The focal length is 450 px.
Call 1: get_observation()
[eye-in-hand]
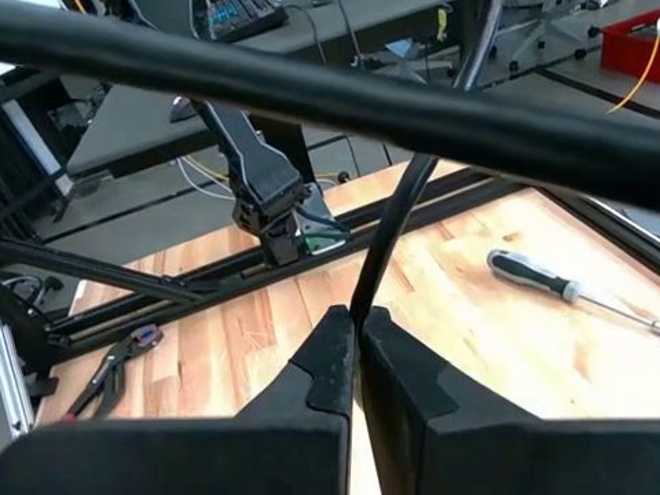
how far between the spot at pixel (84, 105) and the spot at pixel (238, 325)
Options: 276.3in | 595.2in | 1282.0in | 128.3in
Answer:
128.3in
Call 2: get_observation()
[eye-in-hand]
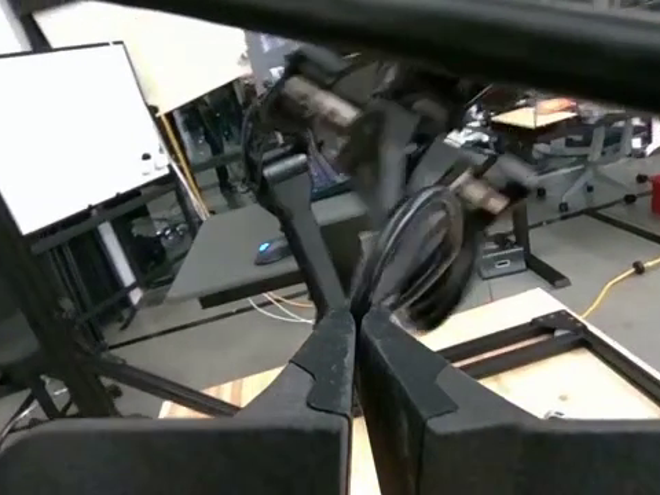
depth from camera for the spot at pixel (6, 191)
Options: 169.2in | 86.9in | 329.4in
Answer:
86.9in
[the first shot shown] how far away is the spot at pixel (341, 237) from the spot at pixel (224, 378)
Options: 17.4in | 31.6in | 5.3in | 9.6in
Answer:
9.6in
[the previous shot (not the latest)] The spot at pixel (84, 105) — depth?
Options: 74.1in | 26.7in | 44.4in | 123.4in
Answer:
123.4in
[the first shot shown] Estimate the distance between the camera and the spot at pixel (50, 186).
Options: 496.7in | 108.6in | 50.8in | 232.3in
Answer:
108.6in
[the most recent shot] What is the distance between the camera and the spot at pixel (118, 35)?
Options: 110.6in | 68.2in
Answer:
110.6in
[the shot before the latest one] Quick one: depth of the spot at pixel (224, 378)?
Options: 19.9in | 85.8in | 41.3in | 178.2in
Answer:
19.9in
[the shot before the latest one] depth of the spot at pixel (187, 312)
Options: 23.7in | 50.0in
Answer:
23.7in
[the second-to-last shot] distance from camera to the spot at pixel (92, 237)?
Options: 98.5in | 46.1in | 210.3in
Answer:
98.5in
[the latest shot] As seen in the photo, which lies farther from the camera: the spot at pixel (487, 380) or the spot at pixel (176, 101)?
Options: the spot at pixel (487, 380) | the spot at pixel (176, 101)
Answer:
the spot at pixel (176, 101)
